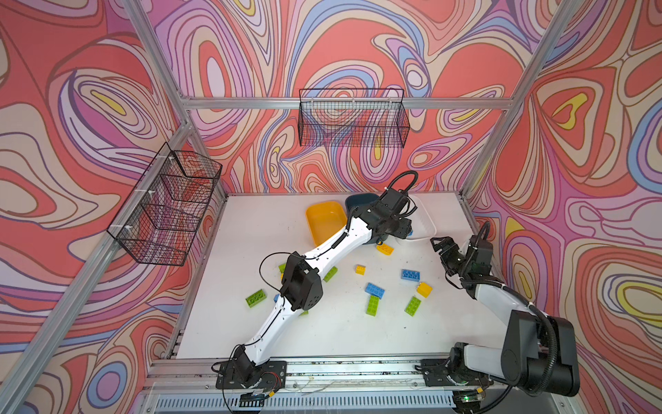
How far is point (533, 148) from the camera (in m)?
0.855
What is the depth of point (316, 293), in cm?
59.5
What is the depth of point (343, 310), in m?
0.878
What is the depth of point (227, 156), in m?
1.129
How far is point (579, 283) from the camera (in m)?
0.686
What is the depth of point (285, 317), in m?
0.609
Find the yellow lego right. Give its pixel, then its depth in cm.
(423, 289), 90.9 cm
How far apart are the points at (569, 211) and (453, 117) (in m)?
0.519
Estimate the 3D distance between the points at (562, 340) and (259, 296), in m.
0.800
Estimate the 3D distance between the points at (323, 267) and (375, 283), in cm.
42.5
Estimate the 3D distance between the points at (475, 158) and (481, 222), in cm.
29.4
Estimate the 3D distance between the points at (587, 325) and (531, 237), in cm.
28.6
